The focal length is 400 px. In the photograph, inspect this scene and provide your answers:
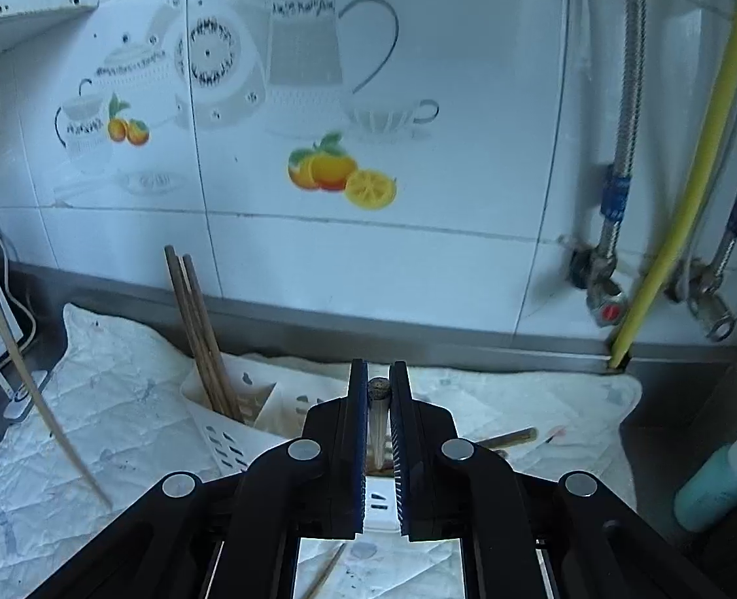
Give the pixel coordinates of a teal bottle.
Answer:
[713,488]

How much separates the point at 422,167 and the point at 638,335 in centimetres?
29.9

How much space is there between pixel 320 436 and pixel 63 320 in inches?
26.96

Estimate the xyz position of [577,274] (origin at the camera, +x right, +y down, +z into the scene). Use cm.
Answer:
(19.6, -2.1, 34.1)

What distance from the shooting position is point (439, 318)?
1.354ft

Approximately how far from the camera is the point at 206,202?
1.261 feet

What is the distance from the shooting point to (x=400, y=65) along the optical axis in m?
0.28

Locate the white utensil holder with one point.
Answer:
[237, 415]

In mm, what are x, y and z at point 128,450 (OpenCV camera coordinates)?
(-279, 182, 387)

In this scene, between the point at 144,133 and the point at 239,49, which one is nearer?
the point at 239,49

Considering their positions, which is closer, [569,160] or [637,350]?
[569,160]

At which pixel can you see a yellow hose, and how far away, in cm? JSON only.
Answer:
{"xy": [704, 169], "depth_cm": 22.2}

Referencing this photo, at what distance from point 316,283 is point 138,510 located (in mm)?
362

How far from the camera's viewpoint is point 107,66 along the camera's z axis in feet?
1.01

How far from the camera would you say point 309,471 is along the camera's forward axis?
0.08 meters

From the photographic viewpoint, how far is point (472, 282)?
380mm

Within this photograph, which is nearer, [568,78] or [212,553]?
[212,553]

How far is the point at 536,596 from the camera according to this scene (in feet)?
0.14

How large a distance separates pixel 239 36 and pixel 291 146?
0.11 meters

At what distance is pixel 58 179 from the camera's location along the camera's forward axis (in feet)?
1.33
